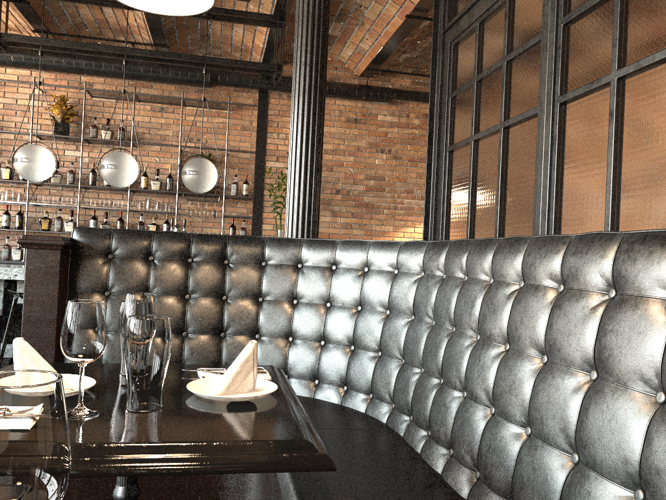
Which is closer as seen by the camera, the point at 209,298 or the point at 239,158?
the point at 209,298

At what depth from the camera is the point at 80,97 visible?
7203 millimetres

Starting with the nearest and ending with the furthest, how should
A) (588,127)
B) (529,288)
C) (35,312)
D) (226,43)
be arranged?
(529,288) < (588,127) < (35,312) < (226,43)

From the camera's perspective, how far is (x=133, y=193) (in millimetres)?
7283

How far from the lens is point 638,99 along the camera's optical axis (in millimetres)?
1805

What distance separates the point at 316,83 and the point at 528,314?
7.39 ft

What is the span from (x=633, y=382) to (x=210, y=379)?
40.6 inches

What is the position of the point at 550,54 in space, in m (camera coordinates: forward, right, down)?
(2.26, 0.85, -0.77)

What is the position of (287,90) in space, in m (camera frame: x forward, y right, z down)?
(7.10, -0.56, -1.96)

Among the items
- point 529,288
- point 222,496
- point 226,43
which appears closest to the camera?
point 529,288

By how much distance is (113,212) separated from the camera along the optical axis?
7277mm

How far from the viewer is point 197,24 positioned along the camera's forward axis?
6.51 metres

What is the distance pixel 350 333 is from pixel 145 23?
506cm

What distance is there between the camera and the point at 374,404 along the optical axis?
231 cm

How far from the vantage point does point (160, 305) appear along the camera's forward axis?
2.67 metres

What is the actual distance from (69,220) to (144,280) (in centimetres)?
489

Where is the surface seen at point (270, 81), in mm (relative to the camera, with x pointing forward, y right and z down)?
(7010, -763, -2051)

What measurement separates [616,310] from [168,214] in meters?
6.85

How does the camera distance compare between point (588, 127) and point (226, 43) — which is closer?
point (588, 127)

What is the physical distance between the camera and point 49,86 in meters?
7.14

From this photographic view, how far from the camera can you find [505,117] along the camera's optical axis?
2640 mm

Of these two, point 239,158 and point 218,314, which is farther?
point 239,158

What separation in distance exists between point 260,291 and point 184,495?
0.95m
